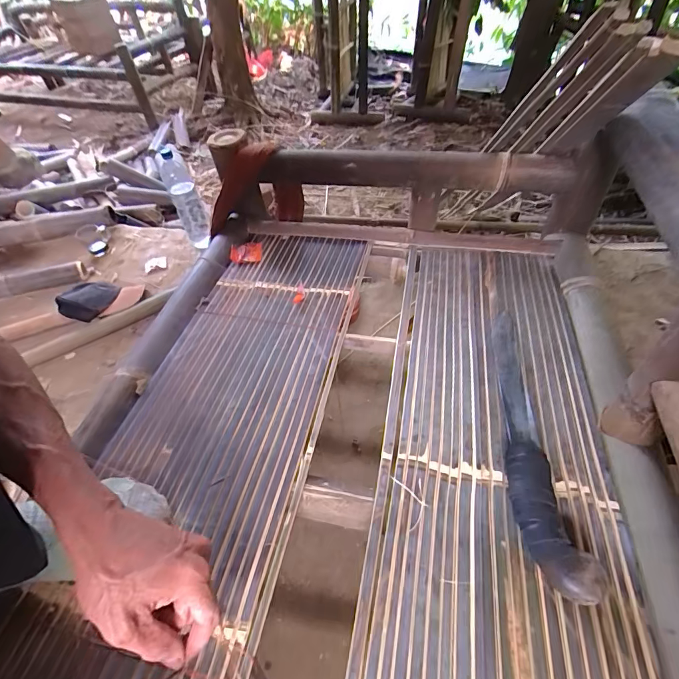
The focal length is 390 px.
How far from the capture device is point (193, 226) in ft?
4.072

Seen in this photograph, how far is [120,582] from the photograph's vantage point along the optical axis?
0.280 metres

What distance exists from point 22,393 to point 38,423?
0.093ft

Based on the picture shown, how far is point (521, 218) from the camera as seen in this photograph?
1.577 metres

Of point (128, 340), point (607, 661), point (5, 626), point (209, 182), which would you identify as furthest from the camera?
point (209, 182)

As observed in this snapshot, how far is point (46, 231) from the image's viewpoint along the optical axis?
1.354 m

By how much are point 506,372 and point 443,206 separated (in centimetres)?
151.7

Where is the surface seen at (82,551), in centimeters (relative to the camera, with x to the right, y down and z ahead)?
(-18.4, 15.2, 28.2)

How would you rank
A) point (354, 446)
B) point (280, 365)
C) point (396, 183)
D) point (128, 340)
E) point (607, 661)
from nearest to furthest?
point (607, 661)
point (280, 365)
point (396, 183)
point (354, 446)
point (128, 340)

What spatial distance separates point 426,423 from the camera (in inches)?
18.60

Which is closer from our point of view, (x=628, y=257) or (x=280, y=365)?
(x=280, y=365)

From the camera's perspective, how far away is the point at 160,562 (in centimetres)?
29.2

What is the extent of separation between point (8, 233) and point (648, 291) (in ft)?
6.545

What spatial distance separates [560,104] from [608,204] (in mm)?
1516

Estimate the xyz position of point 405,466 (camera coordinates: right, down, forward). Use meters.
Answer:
(0.073, 0.140, 0.435)

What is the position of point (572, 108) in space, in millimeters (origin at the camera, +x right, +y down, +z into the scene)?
(284, -281, 477)

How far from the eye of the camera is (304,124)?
2452 mm

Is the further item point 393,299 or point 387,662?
point 393,299

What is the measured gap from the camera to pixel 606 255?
3.712 feet

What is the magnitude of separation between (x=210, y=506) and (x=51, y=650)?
17.3 centimetres

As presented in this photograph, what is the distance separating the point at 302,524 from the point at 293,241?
0.544 metres

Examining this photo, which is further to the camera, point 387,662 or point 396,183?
point 396,183

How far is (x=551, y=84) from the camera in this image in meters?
0.434
